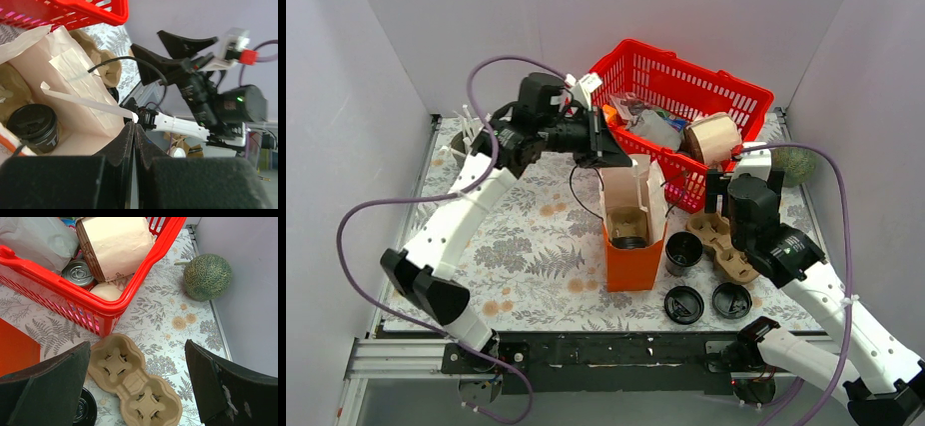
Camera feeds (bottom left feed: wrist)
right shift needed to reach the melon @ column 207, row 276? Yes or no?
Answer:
Yes
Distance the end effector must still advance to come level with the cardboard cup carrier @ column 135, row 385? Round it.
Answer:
4 centimeters ahead.
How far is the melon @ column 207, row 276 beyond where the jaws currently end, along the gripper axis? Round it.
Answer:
Something like 26 centimeters.
